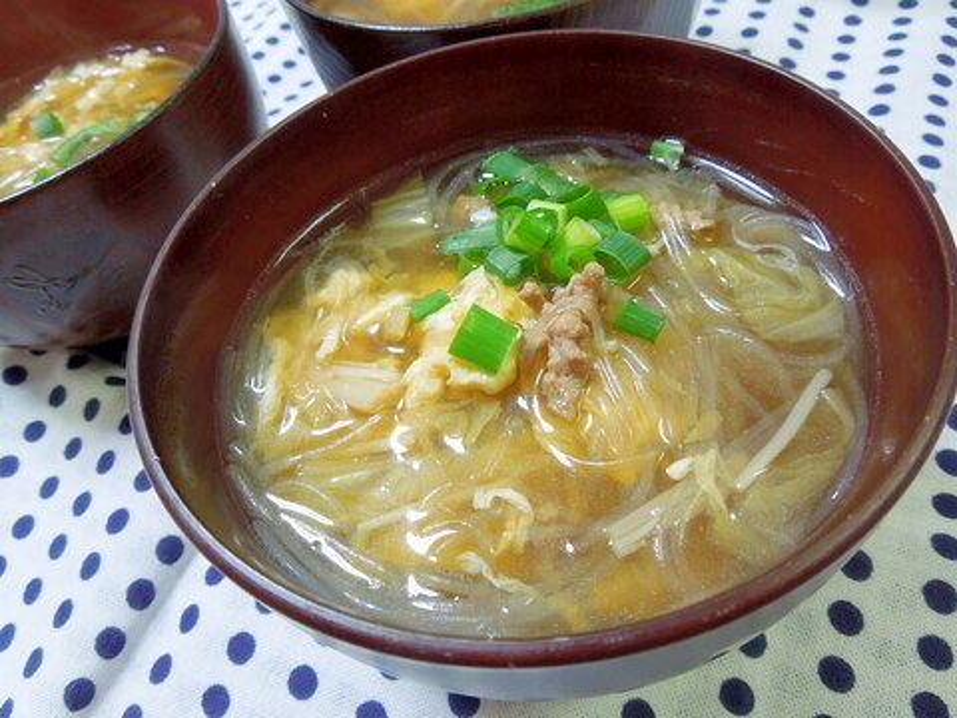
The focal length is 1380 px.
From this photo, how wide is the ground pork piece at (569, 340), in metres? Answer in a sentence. Edge to edge, the ground pork piece at (569, 340) spans 0.010 m.
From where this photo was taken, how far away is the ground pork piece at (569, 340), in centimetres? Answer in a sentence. From where the picture was taken, the ground pork piece at (569, 340) is about 20.2 cm away.
